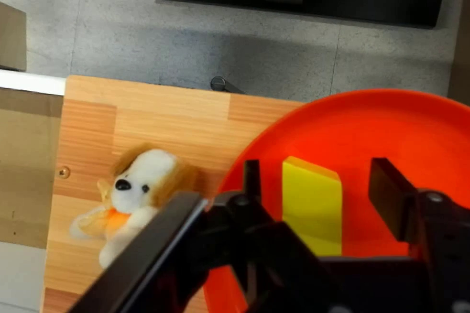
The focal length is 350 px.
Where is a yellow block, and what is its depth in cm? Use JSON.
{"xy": [312, 203], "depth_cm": 17.8}
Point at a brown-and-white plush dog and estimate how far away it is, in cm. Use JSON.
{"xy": [136, 203], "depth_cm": 18.3}
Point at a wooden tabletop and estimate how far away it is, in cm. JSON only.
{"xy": [184, 121], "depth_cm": 21.3}
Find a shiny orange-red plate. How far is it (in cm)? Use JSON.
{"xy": [438, 127], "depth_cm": 18.3}
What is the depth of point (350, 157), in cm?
19.4
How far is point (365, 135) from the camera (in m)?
0.19
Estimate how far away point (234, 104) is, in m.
0.21
